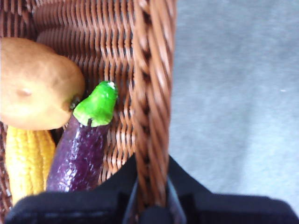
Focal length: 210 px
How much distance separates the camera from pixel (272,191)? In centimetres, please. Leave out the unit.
17.3
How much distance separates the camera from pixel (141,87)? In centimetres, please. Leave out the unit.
8.5
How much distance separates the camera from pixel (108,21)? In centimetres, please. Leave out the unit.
16.1
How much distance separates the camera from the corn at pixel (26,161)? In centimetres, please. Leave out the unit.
16.8
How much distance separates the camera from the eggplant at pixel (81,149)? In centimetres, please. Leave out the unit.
14.7
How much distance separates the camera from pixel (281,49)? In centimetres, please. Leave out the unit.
15.2
